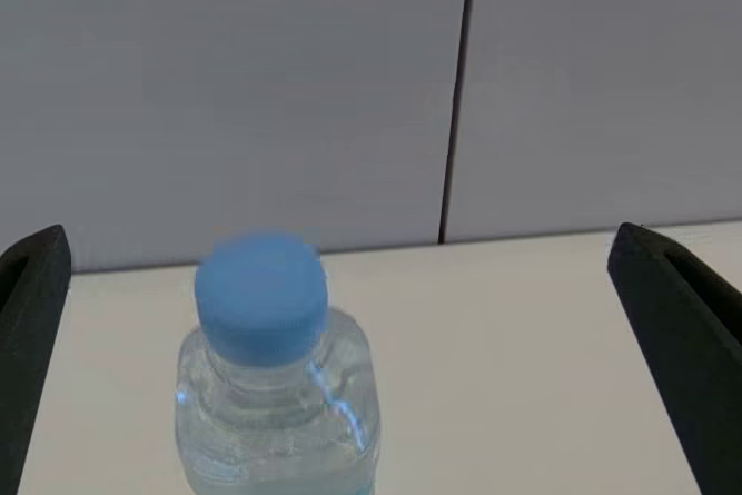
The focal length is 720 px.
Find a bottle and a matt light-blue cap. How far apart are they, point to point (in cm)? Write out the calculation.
Bottle: pixel (277, 399), depth ≈ 18.4 cm
Matt light-blue cap: pixel (263, 294), depth ≈ 17.0 cm
Gap in the image plane ≈ 2.7 cm
Depth gap = 18.4 − 17.0 = 1.4 cm
Total distance = √(gap in the image plane² + depth gap²) = √(2.7² + 1.4²) = 3.0 cm
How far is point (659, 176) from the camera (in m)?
0.402
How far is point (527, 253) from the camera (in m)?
0.421
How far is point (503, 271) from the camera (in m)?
0.413
